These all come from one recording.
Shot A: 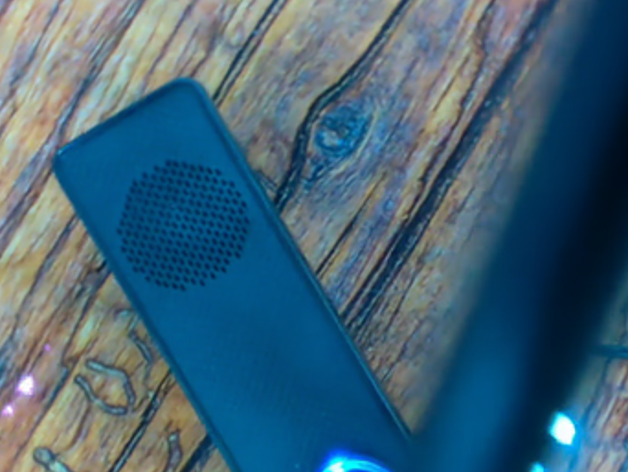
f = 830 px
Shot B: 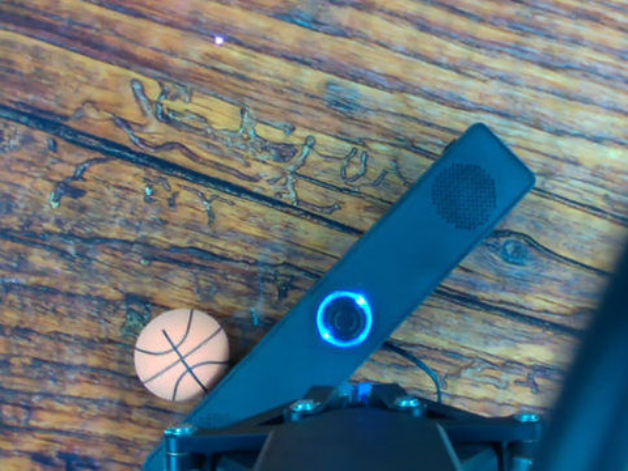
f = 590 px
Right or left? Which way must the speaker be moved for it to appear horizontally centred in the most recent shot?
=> left
